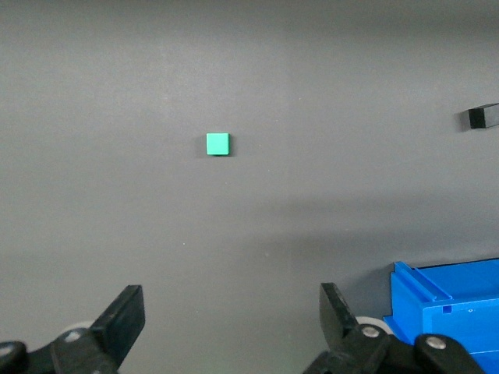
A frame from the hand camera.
What's the hand-relative offset to the green cube at 217,140 in inches? Number only. Use signs: + is left and up and forward.
=> +2.0, +4.6, +14.6
After a 6.9 in push forward along its pointing axis, is the end effector still shy of the blue bin at 451,300? Write 1 for yes and 0 for no.
=> 1
What is the lateral distance, with direction, from the gripper tips to the blue bin at 451,300 in inches? Number only. Positive means left.
=> -12.3
